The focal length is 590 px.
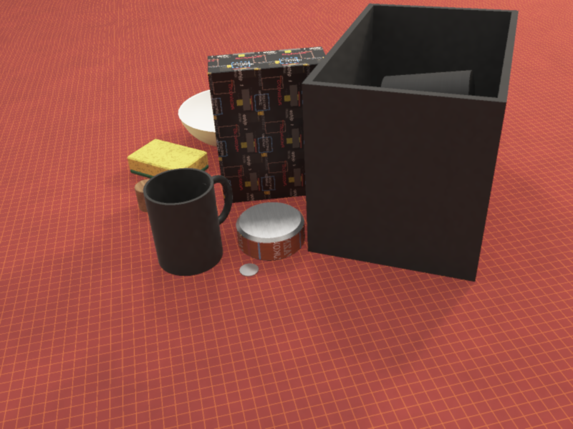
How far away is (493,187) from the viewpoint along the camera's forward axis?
832mm

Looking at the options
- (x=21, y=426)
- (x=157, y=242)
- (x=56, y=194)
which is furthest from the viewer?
(x=56, y=194)

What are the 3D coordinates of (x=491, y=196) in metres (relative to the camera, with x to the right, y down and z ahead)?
(0.282, -0.025, 0.815)

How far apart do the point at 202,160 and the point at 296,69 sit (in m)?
0.24

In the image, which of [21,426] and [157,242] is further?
[157,242]

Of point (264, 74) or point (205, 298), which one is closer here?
point (205, 298)

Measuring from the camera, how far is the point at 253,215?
0.74 m

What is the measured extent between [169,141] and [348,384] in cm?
58.0

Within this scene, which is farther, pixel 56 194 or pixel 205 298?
pixel 56 194

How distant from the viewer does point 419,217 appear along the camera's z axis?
651 millimetres

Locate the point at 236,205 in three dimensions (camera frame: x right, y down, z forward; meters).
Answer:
(-0.070, -0.012, 0.826)

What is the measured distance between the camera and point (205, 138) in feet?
3.01

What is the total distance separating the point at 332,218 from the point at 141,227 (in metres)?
0.27

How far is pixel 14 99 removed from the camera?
1.18m

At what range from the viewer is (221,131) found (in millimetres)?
767

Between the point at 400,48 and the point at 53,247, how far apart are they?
0.55m

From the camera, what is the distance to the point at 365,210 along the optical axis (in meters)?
0.67

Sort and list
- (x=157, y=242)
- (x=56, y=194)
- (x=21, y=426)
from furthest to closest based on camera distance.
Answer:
(x=56, y=194) → (x=157, y=242) → (x=21, y=426)

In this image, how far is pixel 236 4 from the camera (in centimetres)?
167.3

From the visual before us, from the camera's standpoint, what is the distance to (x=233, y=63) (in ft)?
2.44

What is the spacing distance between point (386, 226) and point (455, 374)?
181 millimetres

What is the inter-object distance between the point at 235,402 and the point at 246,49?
3.208ft

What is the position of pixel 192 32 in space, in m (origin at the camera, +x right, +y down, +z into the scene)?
(-0.236, -0.456, 1.482)
